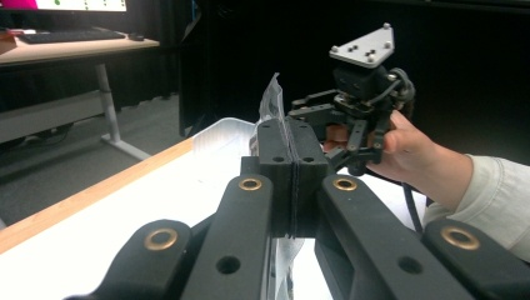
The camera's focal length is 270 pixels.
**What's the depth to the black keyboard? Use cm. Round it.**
~121 cm

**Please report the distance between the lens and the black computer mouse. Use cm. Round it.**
~132 cm

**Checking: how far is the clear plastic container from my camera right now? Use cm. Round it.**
~59 cm

